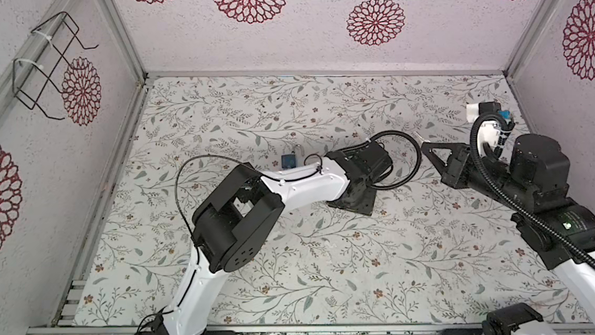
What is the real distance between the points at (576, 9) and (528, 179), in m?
0.69
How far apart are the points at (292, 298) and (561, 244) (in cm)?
53.3
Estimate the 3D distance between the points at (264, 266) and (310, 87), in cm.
55.2
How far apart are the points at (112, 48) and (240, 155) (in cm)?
49.8
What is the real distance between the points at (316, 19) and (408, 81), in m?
0.35
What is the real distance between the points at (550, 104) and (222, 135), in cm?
92.5
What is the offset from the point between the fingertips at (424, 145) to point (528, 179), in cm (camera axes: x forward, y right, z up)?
-17.1, 9.3, -3.2
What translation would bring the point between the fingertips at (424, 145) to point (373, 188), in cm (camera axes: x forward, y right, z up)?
15.6, -6.6, -10.9
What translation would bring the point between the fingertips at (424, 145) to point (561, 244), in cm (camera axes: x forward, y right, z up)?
-22.6, 10.3, -10.3
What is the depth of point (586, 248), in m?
0.48
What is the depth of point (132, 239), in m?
0.90
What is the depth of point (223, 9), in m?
1.10
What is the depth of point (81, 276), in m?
0.86
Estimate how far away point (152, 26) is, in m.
1.13
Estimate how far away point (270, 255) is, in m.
0.88
